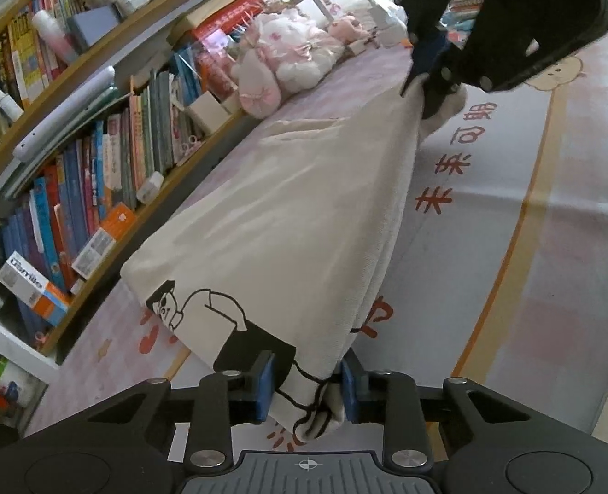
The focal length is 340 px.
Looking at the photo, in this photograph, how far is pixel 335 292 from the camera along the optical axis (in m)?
0.15

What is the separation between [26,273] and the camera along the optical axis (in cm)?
44.2

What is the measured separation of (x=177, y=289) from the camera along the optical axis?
0.887 ft

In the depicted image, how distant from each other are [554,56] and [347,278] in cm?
12.7

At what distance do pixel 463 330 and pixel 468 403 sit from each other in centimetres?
7.2

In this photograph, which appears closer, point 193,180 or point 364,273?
point 364,273

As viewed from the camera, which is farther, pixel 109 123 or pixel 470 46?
pixel 109 123

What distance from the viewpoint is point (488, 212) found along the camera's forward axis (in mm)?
175

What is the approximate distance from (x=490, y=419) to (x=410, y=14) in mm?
184

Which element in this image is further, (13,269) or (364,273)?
(13,269)

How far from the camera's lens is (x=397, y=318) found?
6.51 inches

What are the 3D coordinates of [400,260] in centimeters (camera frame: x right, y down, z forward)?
(5.4, 0.7, 19.0)

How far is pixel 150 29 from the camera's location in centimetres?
56.8

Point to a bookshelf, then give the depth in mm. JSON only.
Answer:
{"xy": [78, 178], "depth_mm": 528}

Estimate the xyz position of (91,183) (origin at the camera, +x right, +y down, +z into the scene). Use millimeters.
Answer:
(-389, -124, 542)

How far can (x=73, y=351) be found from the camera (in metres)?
0.46

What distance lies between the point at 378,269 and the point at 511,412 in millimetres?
95

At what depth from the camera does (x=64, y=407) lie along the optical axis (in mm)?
357
